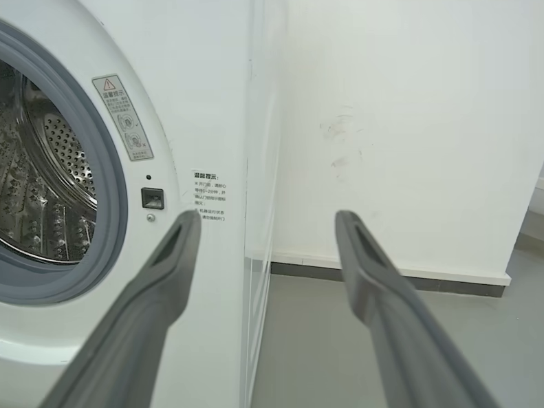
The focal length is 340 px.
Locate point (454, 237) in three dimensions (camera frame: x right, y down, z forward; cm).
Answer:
(51.5, 9.4, 96.6)

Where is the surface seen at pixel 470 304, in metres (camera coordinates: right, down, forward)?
(0.570, 0.288, 0.981)

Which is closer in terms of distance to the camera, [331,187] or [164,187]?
[164,187]

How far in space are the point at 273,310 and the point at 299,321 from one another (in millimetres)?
78

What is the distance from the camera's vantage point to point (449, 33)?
785 mm

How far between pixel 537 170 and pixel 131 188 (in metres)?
0.98

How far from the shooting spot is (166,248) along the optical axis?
0.09 meters

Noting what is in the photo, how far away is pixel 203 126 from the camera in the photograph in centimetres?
29.2

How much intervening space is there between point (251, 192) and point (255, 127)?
6.3cm

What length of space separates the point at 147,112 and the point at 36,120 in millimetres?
572

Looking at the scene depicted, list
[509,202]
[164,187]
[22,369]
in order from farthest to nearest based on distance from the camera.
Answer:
[509,202] → [22,369] → [164,187]

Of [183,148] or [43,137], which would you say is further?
[43,137]

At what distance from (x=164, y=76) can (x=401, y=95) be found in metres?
0.72

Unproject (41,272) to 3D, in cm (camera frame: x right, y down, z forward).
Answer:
(-32.9, 9.8, 47.2)

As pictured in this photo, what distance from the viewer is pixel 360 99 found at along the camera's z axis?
0.86 m

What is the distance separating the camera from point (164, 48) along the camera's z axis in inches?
10.66

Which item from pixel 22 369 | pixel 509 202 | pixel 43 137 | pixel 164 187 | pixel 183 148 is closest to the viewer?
pixel 183 148

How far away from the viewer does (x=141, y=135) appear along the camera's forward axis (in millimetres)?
321

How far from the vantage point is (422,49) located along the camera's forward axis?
0.80 m

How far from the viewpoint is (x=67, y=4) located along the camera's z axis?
276mm

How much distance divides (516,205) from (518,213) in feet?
0.08

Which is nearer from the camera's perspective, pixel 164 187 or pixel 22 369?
pixel 164 187

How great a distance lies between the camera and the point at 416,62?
81.6 cm
